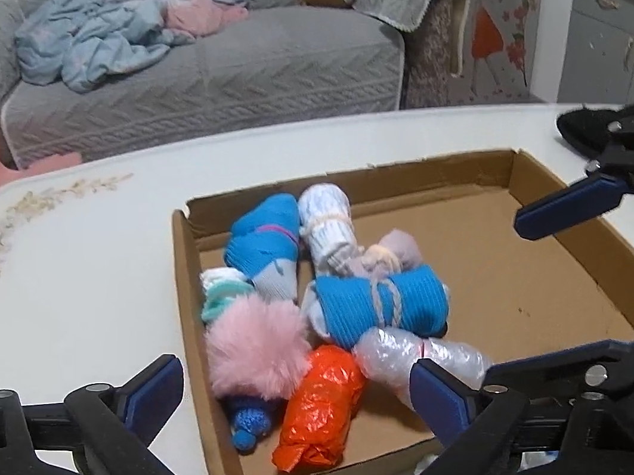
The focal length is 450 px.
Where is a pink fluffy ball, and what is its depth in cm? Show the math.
Pixel: (259, 347)
Edges: (206, 344), (310, 349)
Span in pixels = √((310 − 206)² + (349 − 344)²) = 104 px
Physical span ≈ 5.7 cm
Depth = focal length × physical span / span in pixels = 450 × 5.7 / 104 = 24.7 cm
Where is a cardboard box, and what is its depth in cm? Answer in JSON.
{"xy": [520, 299], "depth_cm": 31.0}
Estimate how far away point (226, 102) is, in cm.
113.3
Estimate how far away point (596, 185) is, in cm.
15.7
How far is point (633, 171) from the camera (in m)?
0.141
